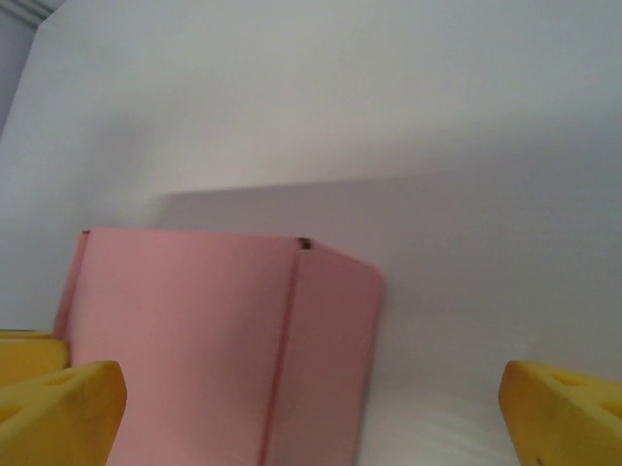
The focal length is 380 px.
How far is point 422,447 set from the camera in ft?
0.357

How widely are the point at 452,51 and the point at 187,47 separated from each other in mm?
201

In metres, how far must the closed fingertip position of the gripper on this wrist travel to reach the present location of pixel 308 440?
0.026

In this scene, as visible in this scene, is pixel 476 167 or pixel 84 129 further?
pixel 84 129

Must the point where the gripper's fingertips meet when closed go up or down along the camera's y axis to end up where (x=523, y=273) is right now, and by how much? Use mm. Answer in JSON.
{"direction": "up", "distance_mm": 24}

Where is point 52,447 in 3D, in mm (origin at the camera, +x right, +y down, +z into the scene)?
(-47, 39, 69)

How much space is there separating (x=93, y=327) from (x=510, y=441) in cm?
16.5

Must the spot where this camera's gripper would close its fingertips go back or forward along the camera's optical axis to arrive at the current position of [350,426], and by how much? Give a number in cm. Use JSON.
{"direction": "forward", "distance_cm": 2.6}

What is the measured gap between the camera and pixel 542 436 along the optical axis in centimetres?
7.9

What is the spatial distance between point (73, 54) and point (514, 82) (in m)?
0.490

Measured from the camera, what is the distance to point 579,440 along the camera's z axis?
0.226 ft

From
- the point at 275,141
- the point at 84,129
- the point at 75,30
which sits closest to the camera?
the point at 275,141

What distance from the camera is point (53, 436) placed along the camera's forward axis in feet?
0.226

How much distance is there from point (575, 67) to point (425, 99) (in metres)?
0.046

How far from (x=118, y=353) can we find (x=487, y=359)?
5.31 inches

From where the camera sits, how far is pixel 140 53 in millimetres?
315

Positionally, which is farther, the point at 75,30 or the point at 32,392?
the point at 75,30

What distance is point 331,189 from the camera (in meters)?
0.153

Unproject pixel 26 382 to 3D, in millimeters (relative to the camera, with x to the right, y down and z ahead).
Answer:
(-59, 31, 78)

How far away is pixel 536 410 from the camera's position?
0.266ft

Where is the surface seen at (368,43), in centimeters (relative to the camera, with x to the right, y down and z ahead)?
(2.4, -8.1, 16.2)

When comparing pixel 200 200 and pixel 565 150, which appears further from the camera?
pixel 200 200

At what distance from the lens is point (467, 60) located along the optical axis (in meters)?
0.131

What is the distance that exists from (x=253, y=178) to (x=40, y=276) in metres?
0.259

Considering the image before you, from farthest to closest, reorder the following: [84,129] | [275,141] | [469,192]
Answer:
[84,129] → [275,141] → [469,192]

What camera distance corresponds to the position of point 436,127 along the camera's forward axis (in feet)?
0.433

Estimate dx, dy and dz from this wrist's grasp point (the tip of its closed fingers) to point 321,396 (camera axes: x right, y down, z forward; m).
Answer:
(0.001, 0.012, 0.016)
